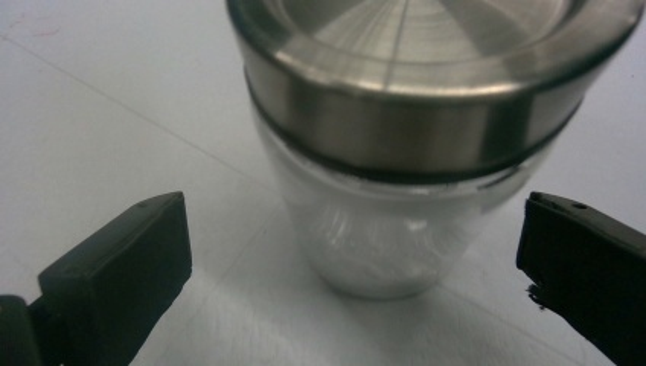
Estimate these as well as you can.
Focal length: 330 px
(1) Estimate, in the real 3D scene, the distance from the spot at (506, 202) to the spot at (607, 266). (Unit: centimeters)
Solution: 8.8cm
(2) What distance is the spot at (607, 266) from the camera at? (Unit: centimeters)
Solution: 6.6cm
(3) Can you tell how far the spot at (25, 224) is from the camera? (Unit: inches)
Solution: 6.4in
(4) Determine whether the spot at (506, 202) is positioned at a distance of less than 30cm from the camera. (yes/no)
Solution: Yes
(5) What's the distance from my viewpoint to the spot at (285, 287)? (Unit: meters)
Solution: 0.138m
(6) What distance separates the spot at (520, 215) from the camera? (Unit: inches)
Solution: 5.8in
